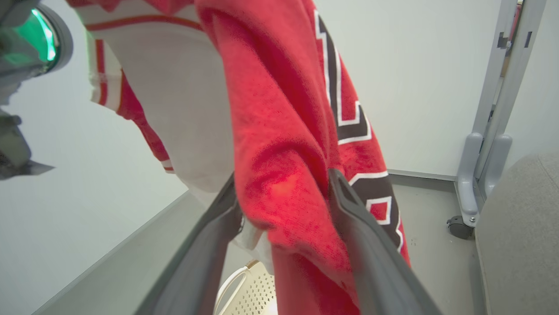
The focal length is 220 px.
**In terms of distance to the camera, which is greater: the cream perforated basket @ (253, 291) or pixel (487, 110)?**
pixel (487, 110)

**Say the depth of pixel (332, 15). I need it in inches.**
25.0 in

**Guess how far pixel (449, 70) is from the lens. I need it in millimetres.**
575 mm

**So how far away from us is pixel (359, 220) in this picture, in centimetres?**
7.9 cm

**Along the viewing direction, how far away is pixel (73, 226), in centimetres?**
62.1 cm

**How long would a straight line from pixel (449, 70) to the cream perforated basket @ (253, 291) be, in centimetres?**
74.8 cm

